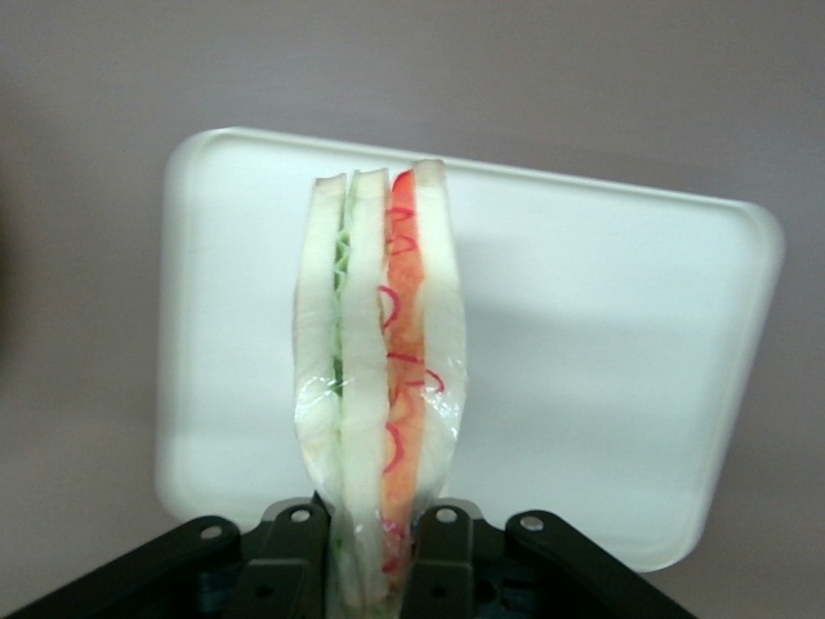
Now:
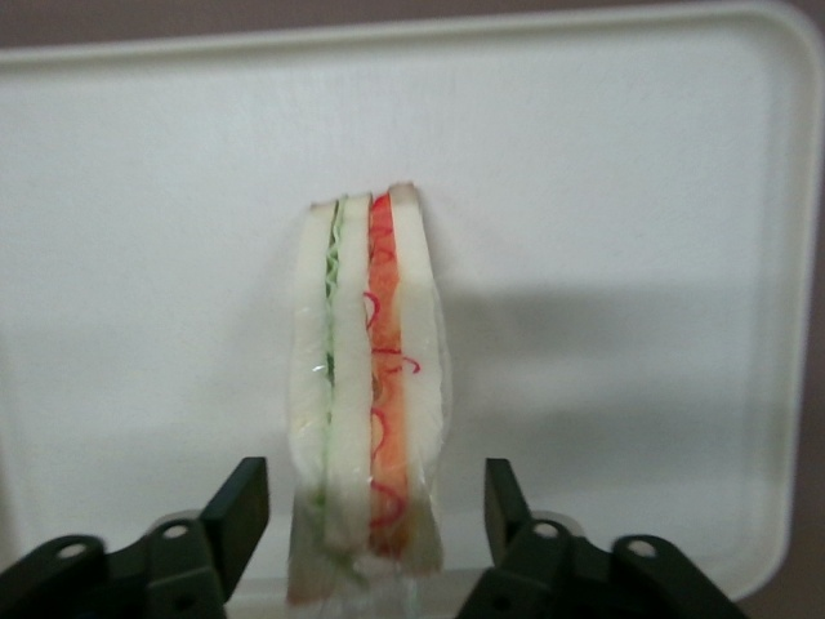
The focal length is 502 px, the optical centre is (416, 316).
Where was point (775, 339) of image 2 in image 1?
[704, 409]
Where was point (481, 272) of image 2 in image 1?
[532, 333]
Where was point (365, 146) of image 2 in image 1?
[477, 240]
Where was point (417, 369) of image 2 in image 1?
moved
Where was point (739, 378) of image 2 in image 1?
[677, 429]
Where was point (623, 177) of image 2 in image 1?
[632, 291]
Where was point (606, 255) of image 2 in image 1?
[611, 337]
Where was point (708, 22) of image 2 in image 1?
[700, 210]
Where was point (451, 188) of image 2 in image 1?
[525, 277]
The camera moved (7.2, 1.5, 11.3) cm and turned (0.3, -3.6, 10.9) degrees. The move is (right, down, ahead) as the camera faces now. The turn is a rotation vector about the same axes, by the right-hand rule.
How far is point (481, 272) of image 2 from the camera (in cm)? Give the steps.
In image 1: (532, 333)
Lens distortion: small
Without the rotation = (532, 333) rotated by (-0.3, 3.6, -10.9) degrees = (567, 310)
Shift in x = 567 - 481 = 86 px
Pixels from centre = 567 - 416 = 151 px
Depth = (focal length * move right - pixels from centre * move ahead) / shift = (502 * 7.2 - 151 * 11.3) / 86 = (3614.4 - 1706.3) / 86 = 1908.1 / 86 = 22.2 cm
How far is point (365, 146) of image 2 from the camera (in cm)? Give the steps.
In image 1: (477, 240)
Lens distortion: small
Without the rotation = (477, 240) rotated by (-0.3, 3.6, -10.9) degrees = (494, 229)
Shift in x = 494 - 365 = 129 px
Pixels from centre = 494 - 416 = 78 px
Depth = (focal length * move right - pixels from centre * move ahead) / shift = (502 * 7.2 - 78 * 11.3) / 129 = (3614.4 - 881.4) / 129 = 2733 / 129 = 21.2 cm
